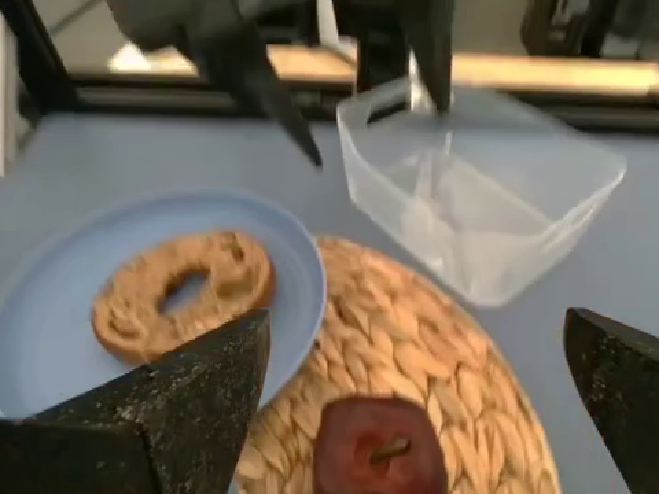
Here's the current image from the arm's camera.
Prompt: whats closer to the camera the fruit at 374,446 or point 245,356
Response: point 245,356

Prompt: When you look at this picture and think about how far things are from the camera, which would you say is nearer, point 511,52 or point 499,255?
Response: point 499,255

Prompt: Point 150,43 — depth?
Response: 18.1 cm

